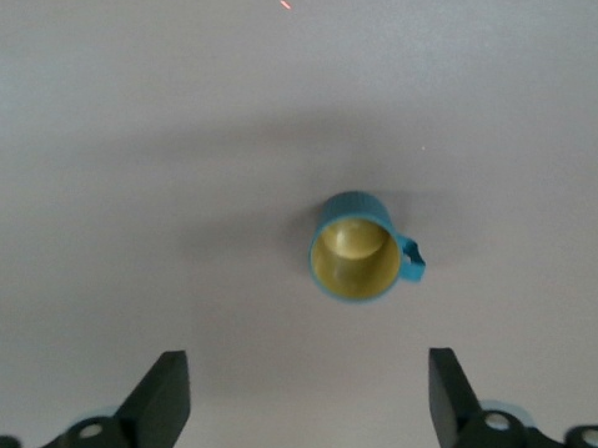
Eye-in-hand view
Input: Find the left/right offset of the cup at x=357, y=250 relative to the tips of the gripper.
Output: My estimate is 33 millimetres to the right.
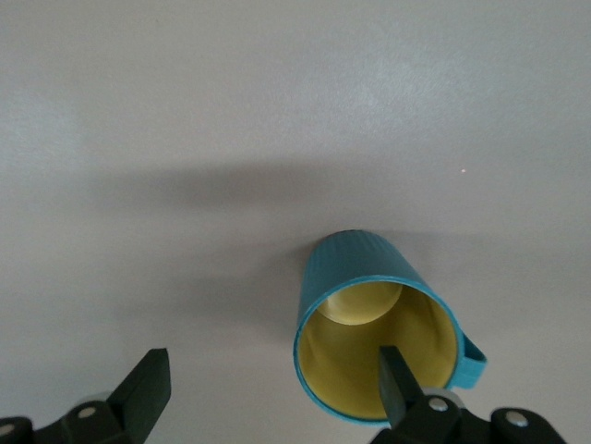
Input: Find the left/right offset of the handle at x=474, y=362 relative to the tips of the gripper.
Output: My estimate is 103 millimetres to the right.
